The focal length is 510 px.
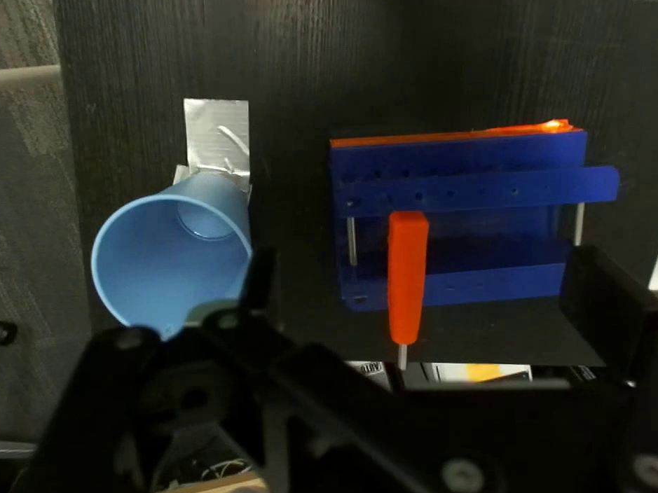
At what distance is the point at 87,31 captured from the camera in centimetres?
35.6

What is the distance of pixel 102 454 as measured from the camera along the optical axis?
0.078m

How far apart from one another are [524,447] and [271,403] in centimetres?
4.4

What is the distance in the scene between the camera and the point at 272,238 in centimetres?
40.8

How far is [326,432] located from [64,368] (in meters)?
1.604

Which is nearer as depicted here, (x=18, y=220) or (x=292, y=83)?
(x=292, y=83)

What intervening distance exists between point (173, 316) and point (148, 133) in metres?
0.147

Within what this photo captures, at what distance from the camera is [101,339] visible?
10.7cm

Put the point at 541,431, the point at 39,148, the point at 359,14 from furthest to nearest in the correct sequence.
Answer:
the point at 39,148, the point at 359,14, the point at 541,431

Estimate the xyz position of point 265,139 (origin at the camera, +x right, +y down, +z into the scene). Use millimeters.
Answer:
(-47, -80, 382)

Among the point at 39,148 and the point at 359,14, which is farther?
the point at 39,148

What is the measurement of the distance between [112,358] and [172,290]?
0.234 metres

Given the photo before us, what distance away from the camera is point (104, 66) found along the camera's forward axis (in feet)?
1.195

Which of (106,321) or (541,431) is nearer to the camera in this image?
(541,431)

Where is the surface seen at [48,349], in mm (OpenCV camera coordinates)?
(-780, 285, 1447)

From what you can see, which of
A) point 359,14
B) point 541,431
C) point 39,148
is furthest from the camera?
point 39,148

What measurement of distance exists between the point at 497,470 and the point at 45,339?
160.0 cm

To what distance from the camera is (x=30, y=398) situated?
1.492m

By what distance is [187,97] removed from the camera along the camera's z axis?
1.221 feet

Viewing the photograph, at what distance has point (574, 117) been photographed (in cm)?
38.4

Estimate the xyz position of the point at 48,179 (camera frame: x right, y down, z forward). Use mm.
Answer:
(-696, -166, 1292)

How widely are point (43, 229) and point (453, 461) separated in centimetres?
147.1

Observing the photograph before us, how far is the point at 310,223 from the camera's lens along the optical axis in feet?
1.325
